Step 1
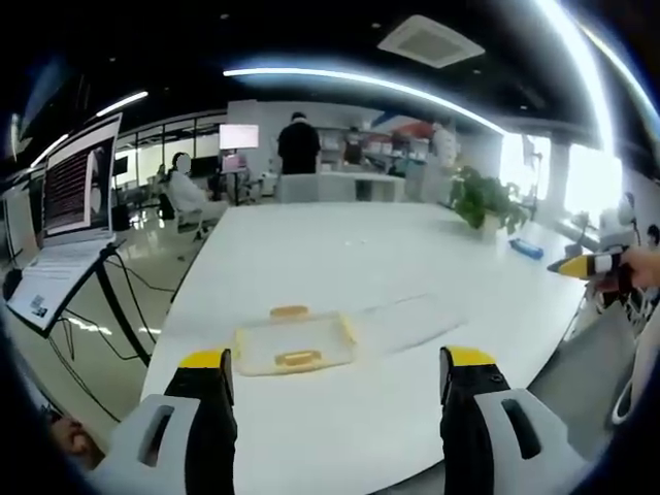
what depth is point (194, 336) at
299 millimeters
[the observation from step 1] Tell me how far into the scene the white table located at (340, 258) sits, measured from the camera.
613 millimeters
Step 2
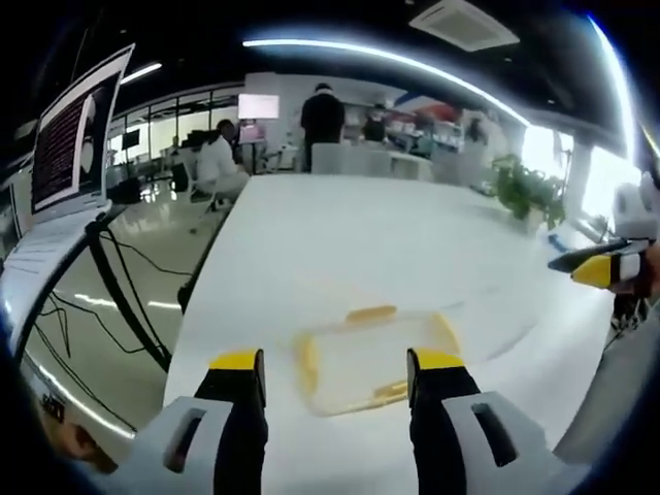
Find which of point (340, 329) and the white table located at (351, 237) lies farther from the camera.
the white table located at (351, 237)
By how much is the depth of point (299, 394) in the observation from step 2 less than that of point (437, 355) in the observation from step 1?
108 millimeters
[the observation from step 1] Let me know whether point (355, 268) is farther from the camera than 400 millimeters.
yes
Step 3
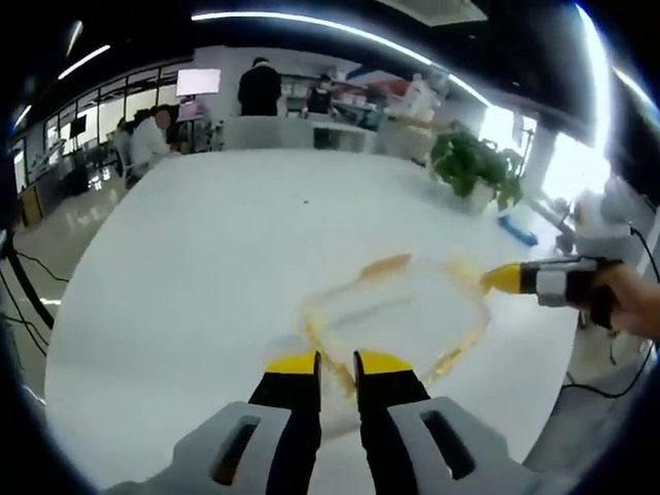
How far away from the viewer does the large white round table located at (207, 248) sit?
315 millimeters
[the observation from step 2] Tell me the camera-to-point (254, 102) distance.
2230 millimeters
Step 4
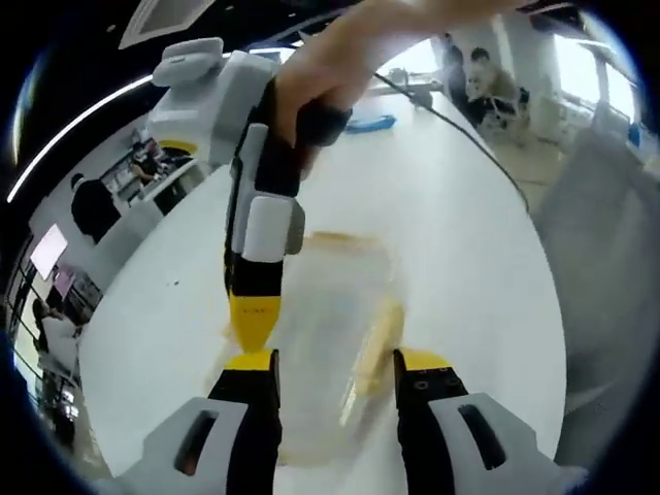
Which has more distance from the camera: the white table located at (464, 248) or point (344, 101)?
the white table located at (464, 248)
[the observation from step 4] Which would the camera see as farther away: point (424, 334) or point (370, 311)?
point (370, 311)
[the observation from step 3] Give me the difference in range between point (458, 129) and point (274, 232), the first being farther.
191 millimeters
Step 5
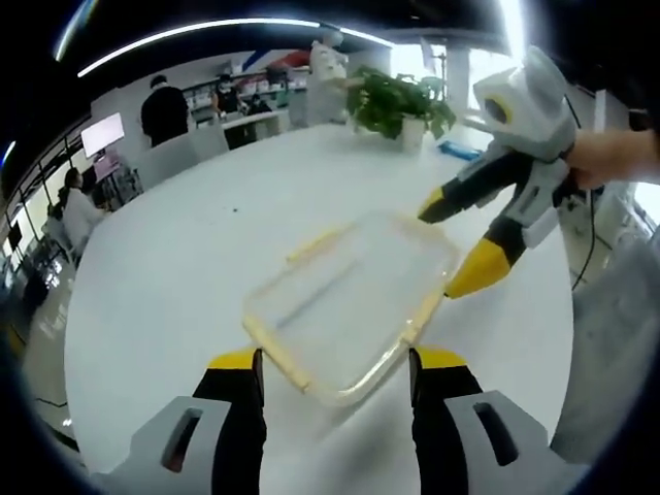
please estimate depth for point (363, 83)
520 millimeters
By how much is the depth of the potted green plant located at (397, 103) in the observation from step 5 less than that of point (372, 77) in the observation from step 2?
2998 millimeters
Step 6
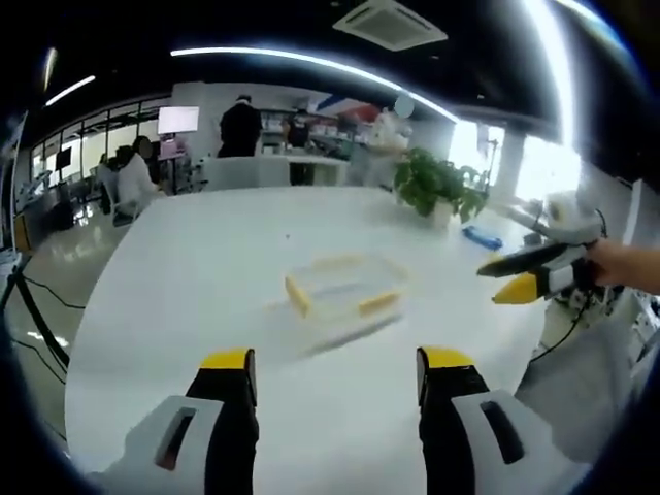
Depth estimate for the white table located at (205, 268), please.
405 millimeters
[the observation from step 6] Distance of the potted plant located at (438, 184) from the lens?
687 millimeters
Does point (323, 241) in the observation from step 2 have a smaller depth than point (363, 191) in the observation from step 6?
yes
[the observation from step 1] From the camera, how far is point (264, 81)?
3180 millimeters
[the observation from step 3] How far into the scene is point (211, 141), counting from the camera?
2926 millimeters
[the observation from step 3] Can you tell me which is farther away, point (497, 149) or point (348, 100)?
point (348, 100)
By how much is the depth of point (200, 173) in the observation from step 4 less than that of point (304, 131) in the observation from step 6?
2000 millimeters
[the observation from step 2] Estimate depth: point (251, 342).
237 millimeters
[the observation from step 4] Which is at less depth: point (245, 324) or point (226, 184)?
point (245, 324)
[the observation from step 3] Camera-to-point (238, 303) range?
243 millimeters
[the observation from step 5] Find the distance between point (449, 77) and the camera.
2815 millimeters
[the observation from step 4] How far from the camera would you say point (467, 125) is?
541 millimeters
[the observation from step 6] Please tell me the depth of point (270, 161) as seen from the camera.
1027 millimeters
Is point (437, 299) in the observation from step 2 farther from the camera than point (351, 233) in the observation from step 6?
no
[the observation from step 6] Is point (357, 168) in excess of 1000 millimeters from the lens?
yes
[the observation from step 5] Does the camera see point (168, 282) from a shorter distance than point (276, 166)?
yes
